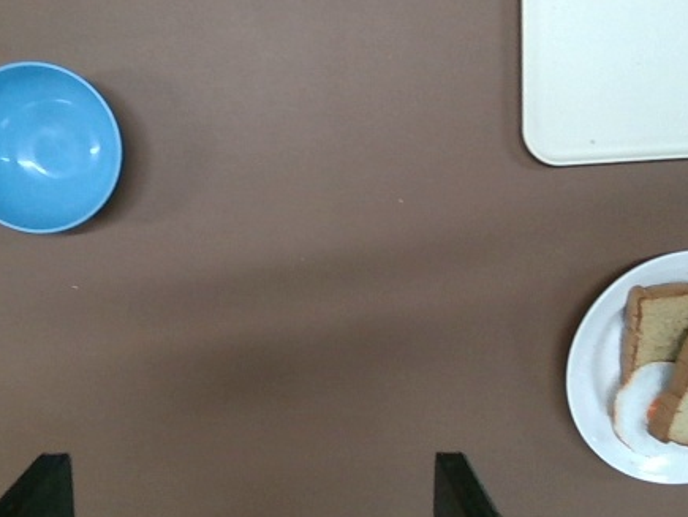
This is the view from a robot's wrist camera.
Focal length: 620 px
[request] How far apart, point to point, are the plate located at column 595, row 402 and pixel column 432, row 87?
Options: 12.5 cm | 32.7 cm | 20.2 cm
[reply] 32.7 cm
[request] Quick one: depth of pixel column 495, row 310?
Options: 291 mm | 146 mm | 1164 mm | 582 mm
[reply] 582 mm
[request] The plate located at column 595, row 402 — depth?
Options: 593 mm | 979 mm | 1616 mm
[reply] 593 mm
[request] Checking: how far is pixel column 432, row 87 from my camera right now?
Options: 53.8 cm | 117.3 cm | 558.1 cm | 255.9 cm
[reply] 53.8 cm
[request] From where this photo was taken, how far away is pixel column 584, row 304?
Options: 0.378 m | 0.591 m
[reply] 0.591 m
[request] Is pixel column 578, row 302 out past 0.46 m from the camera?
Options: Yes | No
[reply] Yes
